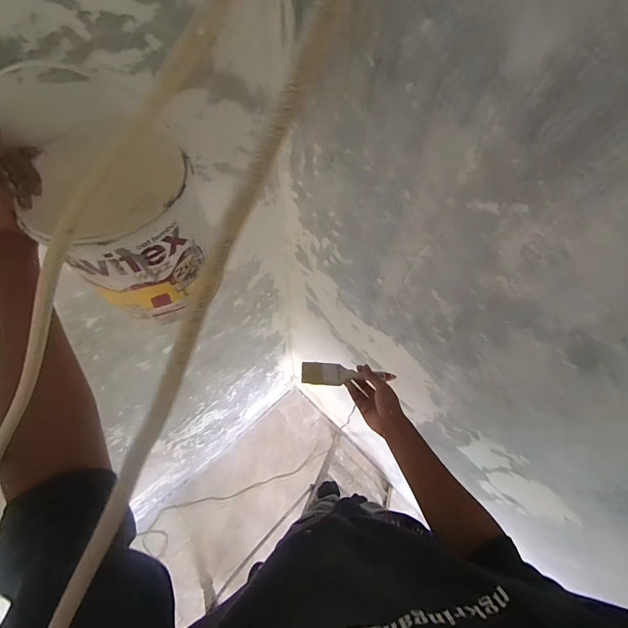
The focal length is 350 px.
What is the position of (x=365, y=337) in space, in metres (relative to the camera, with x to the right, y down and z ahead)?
(0.141, 0.065, 0.970)

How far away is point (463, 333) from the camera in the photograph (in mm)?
636

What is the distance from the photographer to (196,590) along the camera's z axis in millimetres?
1927

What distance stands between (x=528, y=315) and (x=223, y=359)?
100.2cm

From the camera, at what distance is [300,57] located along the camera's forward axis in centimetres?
48.6

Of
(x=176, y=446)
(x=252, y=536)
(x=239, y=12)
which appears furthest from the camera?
(x=252, y=536)

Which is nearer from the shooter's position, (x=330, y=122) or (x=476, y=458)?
(x=330, y=122)

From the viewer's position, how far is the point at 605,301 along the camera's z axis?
0.394 metres

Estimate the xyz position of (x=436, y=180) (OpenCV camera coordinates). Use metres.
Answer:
(0.161, -0.175, 0.461)

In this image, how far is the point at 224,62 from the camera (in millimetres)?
467

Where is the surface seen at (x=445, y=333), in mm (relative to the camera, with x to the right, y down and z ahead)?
(253, 38, 680)

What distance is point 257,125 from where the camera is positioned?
22.90 inches

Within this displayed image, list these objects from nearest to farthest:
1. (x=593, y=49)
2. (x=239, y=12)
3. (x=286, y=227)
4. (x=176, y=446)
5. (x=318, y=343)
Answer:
(x=593, y=49), (x=239, y=12), (x=286, y=227), (x=318, y=343), (x=176, y=446)

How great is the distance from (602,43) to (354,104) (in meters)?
0.275

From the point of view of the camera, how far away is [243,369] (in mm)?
1480

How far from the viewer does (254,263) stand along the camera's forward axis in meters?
0.904

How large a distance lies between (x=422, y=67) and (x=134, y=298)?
42.3 cm

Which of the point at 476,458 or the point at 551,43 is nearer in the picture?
the point at 551,43

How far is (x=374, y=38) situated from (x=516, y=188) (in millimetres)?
231

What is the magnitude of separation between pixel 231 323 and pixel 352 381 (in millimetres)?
542

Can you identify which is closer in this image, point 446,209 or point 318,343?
point 446,209

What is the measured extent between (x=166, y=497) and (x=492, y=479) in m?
1.827

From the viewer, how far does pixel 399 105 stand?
1.409 feet
